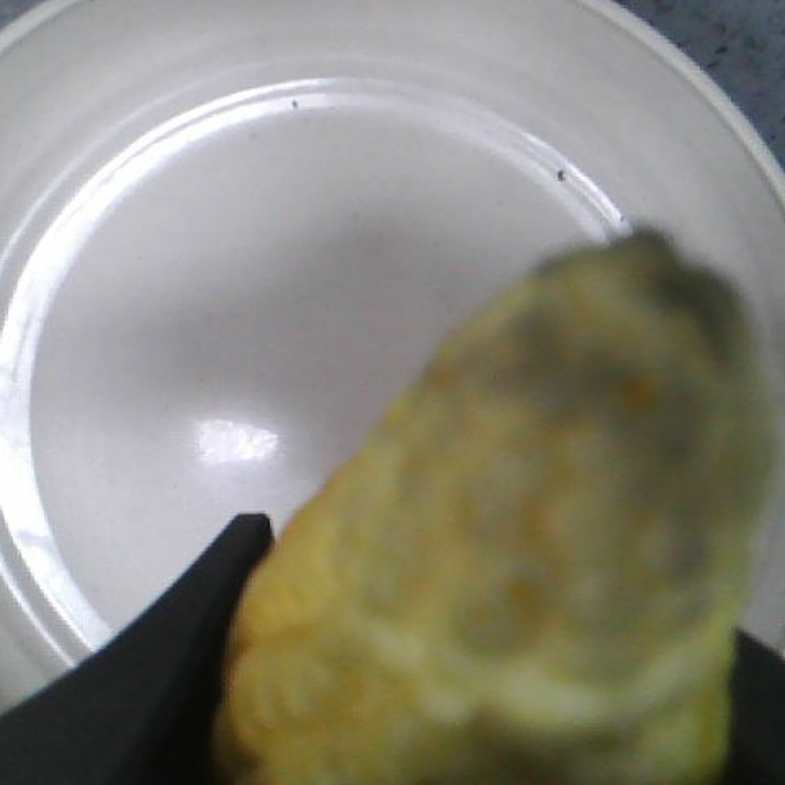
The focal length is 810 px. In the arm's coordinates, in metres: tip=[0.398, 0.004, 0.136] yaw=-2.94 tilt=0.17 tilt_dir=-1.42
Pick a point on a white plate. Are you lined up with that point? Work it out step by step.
White plate: pixel (203, 224)
Going straight down, the gripper lands at: (404, 442)
Gap right in the image ≈ -0.042 m
Gap up in the image ≈ 0.045 m
Image right, in the arm's axes = (cos(yaw), sin(yaw)) = (cos(-2.94), sin(-2.94)) = (-0.980, -0.200)
Image up, in the arm's axes = (-sin(yaw), cos(yaw)) = (0.200, -0.980)
Move = gap right · image right + gap up · image up = -0.042 · (-0.980, -0.200) + 0.045 · (0.200, -0.980) = (0.050, -0.036) m
Goal = tip + move = (0.398, 0.004) + (0.050, -0.036) = (0.448, -0.032) m
Distance to move = √(0.050² + (-0.036)²) = 0.062 m
Lined up (within 0.02 m)? 0.062 ≥ 0.02, so no
